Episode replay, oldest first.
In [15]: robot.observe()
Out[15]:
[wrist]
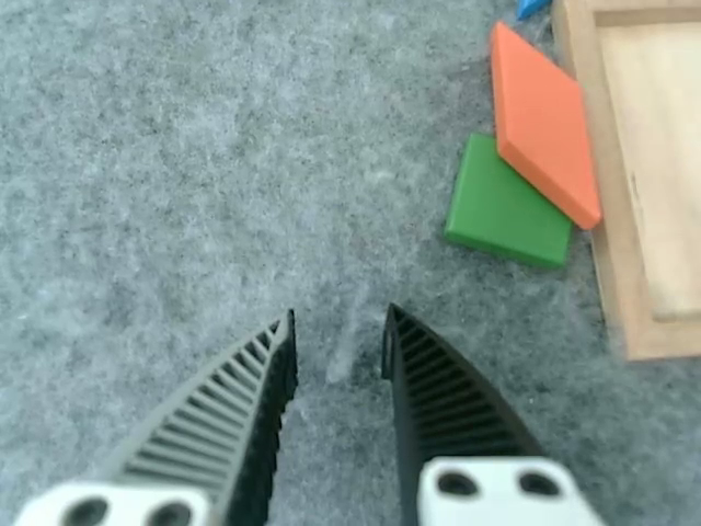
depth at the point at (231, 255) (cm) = 15.4
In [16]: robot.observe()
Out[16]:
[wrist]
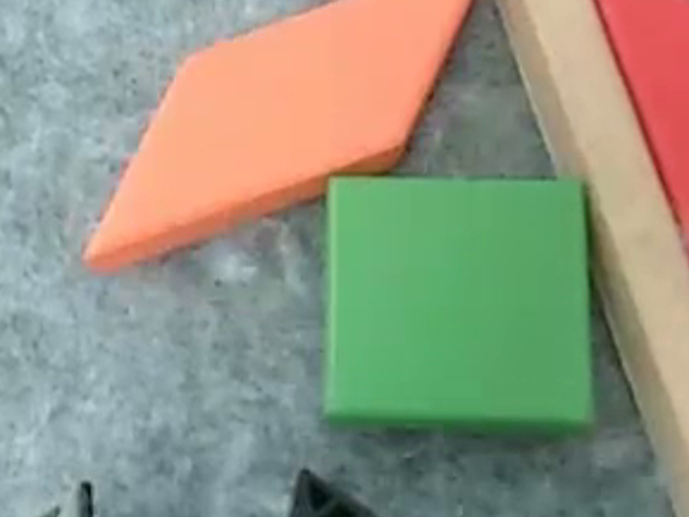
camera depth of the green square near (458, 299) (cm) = 14.9
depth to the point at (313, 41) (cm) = 16.5
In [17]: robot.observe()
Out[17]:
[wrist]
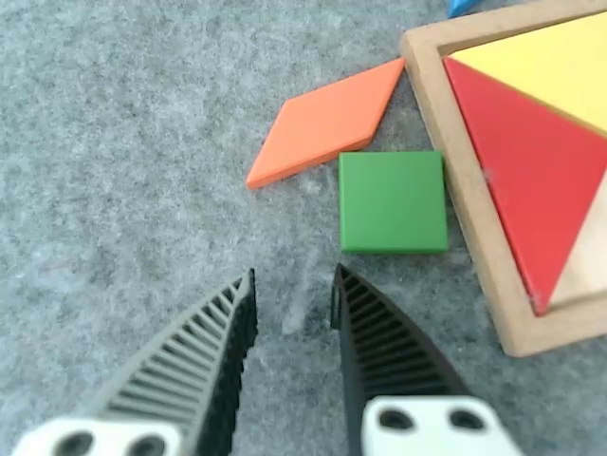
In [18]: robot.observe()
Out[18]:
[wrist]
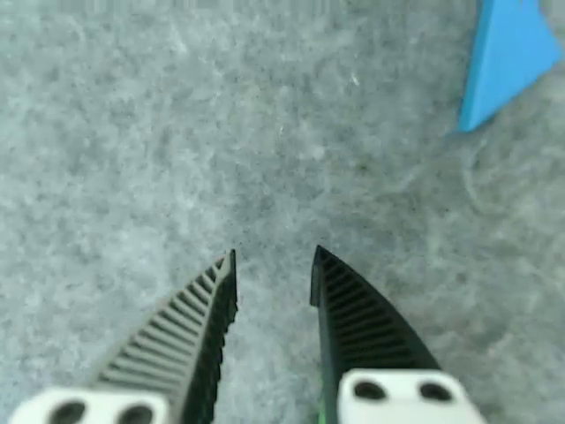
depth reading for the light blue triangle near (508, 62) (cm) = 11.6
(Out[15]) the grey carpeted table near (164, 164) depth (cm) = 16.1
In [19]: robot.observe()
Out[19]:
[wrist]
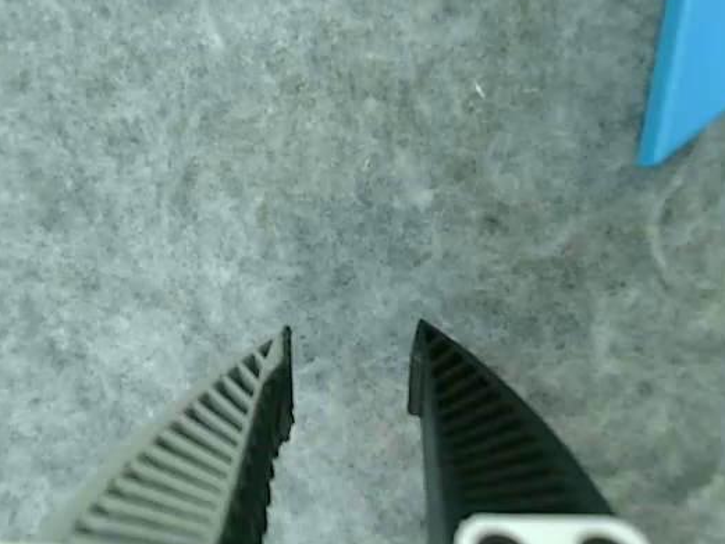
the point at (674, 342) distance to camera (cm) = 13.9
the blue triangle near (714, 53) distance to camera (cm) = 12.0
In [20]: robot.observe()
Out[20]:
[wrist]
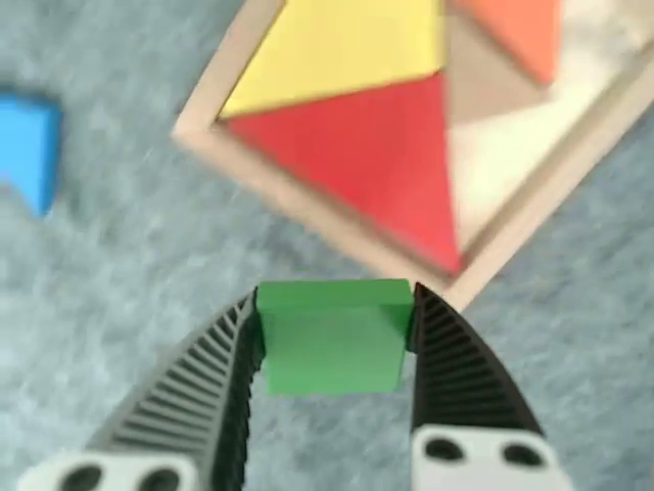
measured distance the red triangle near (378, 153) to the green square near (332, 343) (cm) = 6.6
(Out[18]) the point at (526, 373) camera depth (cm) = 14.7
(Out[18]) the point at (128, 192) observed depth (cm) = 13.0
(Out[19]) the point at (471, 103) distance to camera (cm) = 12.9
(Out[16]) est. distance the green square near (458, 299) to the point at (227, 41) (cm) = 5.4
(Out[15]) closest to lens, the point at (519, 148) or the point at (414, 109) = point at (519, 148)
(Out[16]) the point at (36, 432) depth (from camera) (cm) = 14.6
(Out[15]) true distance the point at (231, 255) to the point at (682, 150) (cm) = 14.9
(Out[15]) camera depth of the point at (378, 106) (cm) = 16.4
